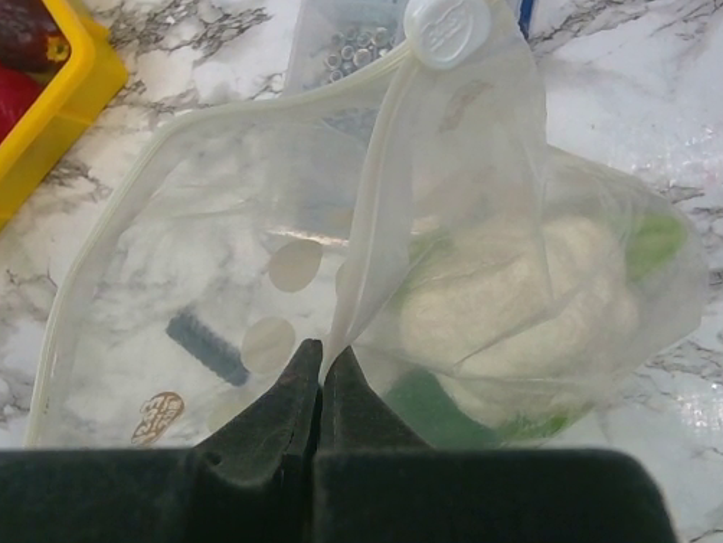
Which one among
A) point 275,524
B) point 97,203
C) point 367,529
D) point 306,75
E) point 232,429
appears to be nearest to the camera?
point 367,529

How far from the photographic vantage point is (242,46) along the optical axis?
0.420 m

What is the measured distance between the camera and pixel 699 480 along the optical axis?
319 mm

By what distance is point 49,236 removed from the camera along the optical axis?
0.496 meters

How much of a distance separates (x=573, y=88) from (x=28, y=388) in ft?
1.690

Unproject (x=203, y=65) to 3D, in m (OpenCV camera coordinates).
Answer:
(-0.121, -0.158, 0.433)

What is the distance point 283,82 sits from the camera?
40.9 cm

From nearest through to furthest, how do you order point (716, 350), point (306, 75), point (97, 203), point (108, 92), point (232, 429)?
point (232, 429) → point (716, 350) → point (306, 75) → point (108, 92) → point (97, 203)

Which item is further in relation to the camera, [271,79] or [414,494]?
[271,79]

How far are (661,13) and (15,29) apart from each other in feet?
1.455

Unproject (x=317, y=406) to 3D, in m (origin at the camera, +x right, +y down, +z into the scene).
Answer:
(-0.008, 0.025, 0.102)

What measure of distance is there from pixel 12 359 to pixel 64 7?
1.038ft

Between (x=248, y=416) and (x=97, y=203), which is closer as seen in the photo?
(x=248, y=416)

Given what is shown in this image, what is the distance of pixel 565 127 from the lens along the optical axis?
341 millimetres

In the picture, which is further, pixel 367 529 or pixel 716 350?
pixel 716 350

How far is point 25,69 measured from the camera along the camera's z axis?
1.451 ft

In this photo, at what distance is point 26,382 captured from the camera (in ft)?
1.677

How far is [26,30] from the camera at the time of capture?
42.1cm

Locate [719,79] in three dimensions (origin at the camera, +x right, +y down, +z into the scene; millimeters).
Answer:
(196, -105, 312)

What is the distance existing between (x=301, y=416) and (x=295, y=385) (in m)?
0.017

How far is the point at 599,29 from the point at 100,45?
0.347 m

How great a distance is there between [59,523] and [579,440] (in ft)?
1.164

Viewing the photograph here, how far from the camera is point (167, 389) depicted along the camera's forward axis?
468 mm
